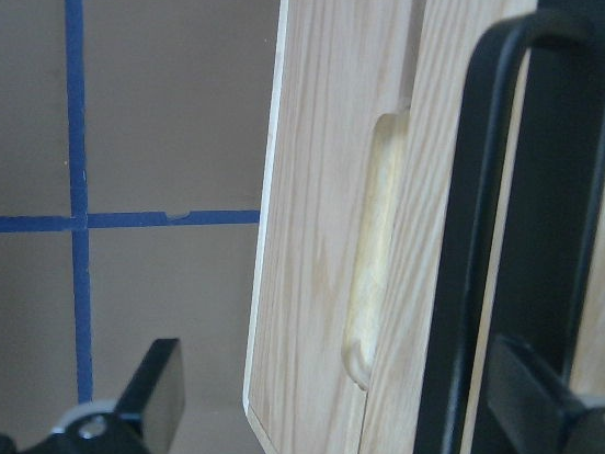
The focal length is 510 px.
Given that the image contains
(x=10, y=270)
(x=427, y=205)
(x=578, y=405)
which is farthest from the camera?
(x=10, y=270)

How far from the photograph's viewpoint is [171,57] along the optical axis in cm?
32.4

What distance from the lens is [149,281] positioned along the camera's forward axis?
34.9 centimetres

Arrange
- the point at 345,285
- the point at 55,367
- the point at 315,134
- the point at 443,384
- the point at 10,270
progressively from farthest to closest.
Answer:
the point at 55,367
the point at 10,270
the point at 315,134
the point at 345,285
the point at 443,384

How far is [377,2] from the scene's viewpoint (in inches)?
8.97

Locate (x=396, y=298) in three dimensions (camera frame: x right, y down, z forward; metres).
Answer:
(0.038, 0.030, 0.211)

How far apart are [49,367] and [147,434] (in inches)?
10.56

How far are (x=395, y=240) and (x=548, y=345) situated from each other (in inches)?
3.22

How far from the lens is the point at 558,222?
13.9 centimetres

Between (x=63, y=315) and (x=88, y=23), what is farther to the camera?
(x=63, y=315)

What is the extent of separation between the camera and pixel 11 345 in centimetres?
32.5

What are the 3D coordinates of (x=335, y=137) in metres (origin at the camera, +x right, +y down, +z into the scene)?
(0.017, -0.045, 0.261)

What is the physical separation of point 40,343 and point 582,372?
1.033ft

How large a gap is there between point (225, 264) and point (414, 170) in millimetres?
200

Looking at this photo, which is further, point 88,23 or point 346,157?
point 88,23

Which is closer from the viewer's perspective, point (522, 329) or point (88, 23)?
point (522, 329)

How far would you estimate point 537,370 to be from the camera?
0.122m

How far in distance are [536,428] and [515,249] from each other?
0.173ft

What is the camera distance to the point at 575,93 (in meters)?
0.135

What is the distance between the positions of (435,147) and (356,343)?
9.9cm

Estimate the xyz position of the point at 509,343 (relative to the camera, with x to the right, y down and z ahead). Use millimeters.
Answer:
(55, 31, 137)

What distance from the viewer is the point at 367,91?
23.5 centimetres

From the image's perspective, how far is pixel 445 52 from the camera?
0.612ft
